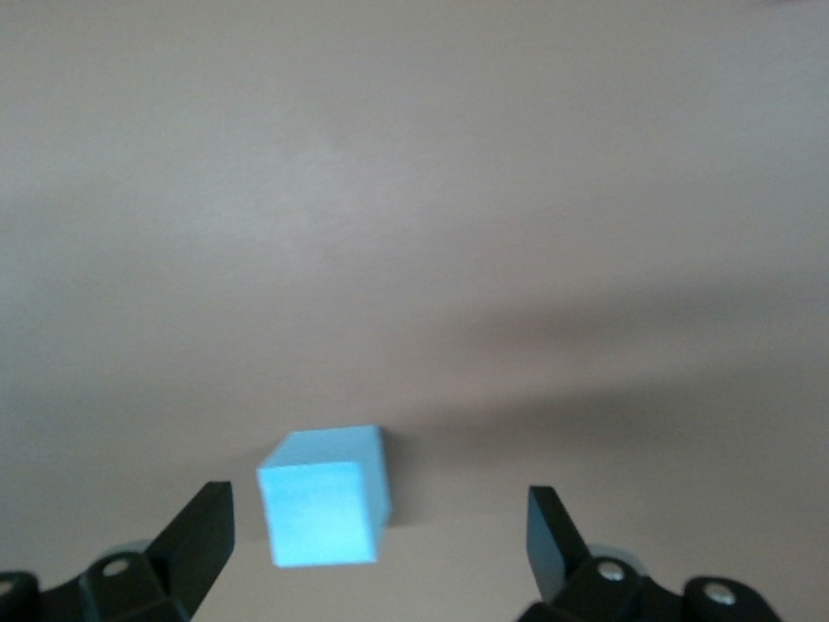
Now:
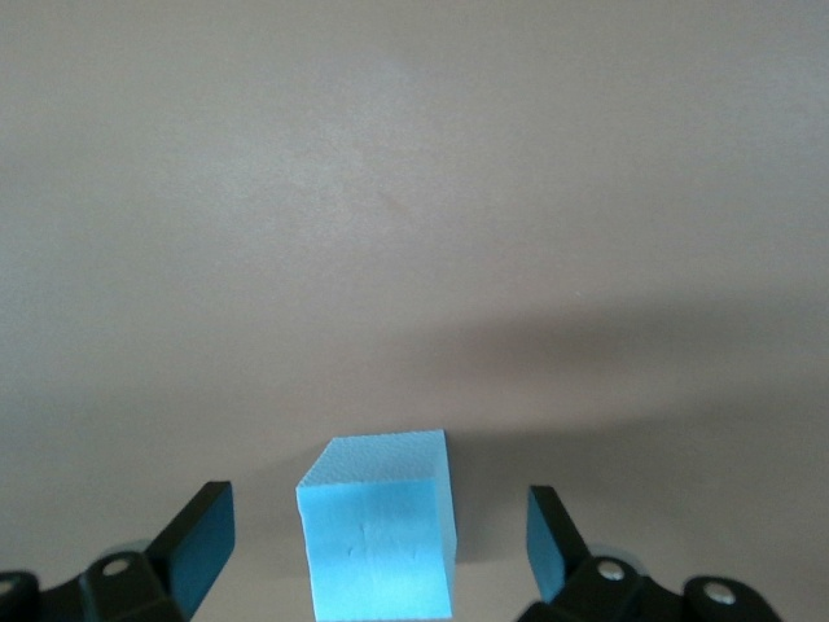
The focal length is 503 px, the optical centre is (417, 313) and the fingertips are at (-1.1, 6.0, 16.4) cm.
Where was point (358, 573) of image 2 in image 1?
[304, 530]
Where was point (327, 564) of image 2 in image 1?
[284, 525]
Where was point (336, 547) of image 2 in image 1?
[290, 512]
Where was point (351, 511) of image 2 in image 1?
[298, 484]
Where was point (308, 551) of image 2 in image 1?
[269, 516]
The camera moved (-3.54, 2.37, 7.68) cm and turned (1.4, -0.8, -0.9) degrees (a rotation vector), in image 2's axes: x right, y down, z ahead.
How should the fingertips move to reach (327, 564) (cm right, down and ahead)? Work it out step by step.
In image 1: (284, 525)
Lens distortion: small
Corrected for the turn = (284, 525) rotated by (-1.4, 0.8, 0.9) degrees = (287, 537)
Disparity in x = 287 - 327 = -40 px
Pixels from centre = 287 - 417 = -130 px
Depth = (focal length × move right - pixels from centre × move ahead) / disparity = (503 × (-3.54) - (-130) × 7.68) / (-40) = (-1780.62 - (-998.4)) / (-40) = -782.22 / (-40) = 19.6 cm
Right of the camera ≈ -3.6 cm
Down from the camera ≈ 9.9 cm
From the fingertips = (right, down, depth) - fingertips = (-3.6, 9.9, 19.6) - (-1.1, 6.0, 16.4) = (-2.5, 3.9, 3.2) cm
If I closed now, would that point be between the fingertips? no
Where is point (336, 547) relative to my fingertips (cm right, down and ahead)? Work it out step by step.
In image 1: (290, 512)
Lens distortion: small
Corrected for the turn = (290, 512) rotated by (-1.4, 0.8, 0.9) degrees = (293, 524)
Disparity in x = 293 - 336 = -43 px
Pixels from centre = 293 - 417 = -124 px
Depth = (focal length × move right - pixels from centre × move ahead) / disparity = (503 × (-3.54) - (-124) × 7.68) / (-43) = (-1780.62 - (-952.32)) / (-43) = -828.3 / (-43) = 19.3 cm
Right of the camera ≈ -3.2 cm
Down from the camera ≈ 9.1 cm
From the fingertips = (right, down, depth) - fingertips = (-3.2, 9.1, 19.3) - (-1.1, 6.0, 16.4) = (-2.1, 3.1, 2.9) cm
If I closed now, would that point be between the fingertips? no
